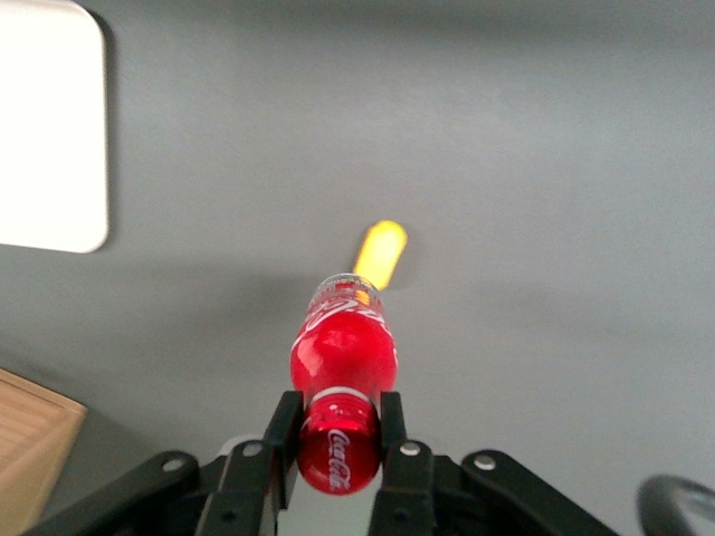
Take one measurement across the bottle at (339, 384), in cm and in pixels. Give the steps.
Actual size ≈ 4.0 cm
Opposite edges: (293, 384), (393, 384)
Size in the image = 393 − 293 = 100 px
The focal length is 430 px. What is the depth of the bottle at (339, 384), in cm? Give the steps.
Depth = focal length × actual size / size in the image = 430 × 4.0 / 100 = 17.2 cm
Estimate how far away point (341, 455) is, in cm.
12.6
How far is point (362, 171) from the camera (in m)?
0.49
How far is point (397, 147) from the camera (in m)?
0.49
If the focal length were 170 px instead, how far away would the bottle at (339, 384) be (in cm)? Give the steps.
Depth = focal length × actual size / size in the image = 170 × 4.0 / 100 = 6.8 cm
